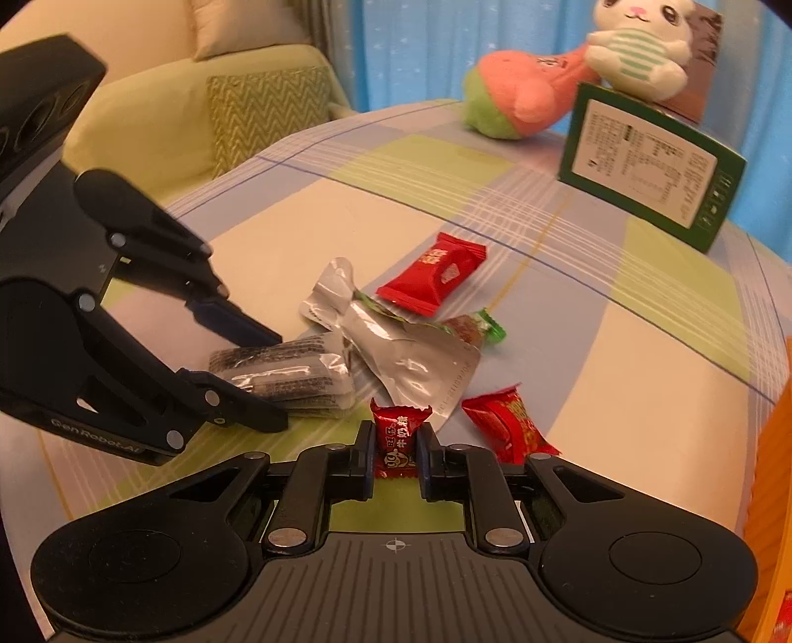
- How wide should I open the fingers to get around the large red packet @ (452, 259) in mm? Number only.
= 30
- Distance from the pink-green plush @ (518, 94) to the green box @ (628, 155) in mm? Number only.
= 159
